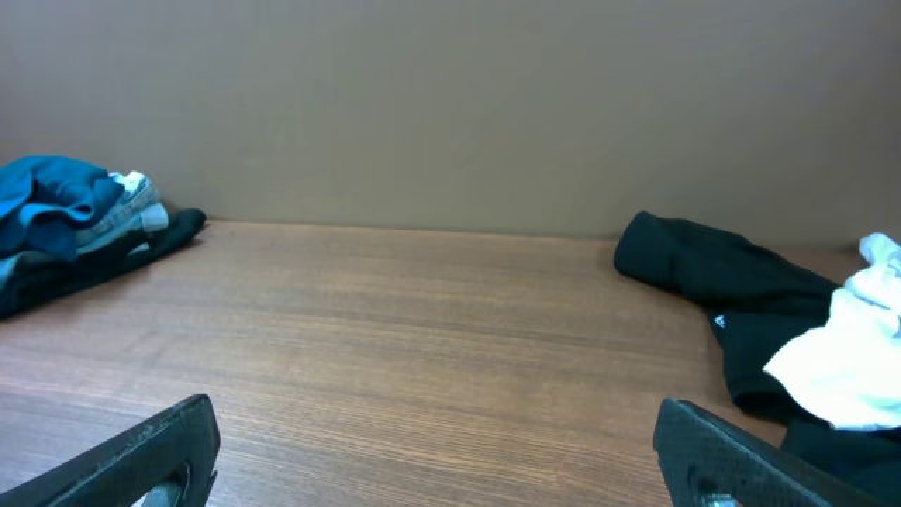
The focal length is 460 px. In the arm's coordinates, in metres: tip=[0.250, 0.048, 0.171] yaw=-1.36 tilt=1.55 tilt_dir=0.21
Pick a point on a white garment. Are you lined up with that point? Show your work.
White garment: pixel (836, 365)
Where the gripper would land, going straight down: below the image
Error right in the image ≈ 0.243 m
Error up in the image ≈ 0.159 m
Image right, in the arm's axes = (cos(yaw), sin(yaw)) = (cos(-1.36), sin(-1.36)) = (0.209, -0.978)
Image up, in the arm's axes = (-sin(yaw), cos(yaw)) = (0.978, 0.209)
Move = error right * image right + error up * image up = 0.243 * (0.209, -0.978) + 0.159 * (0.978, 0.209) = (0.206, -0.204) m
New position = tip + move = (0.250, 0.048) + (0.206, -0.204) = (0.456, -0.156) m
Distance to move = sqrt(0.206^2 + (-0.204)^2) = 0.290 m
Lined up (within 0.02 m)? 0.290 >= 0.02, so no
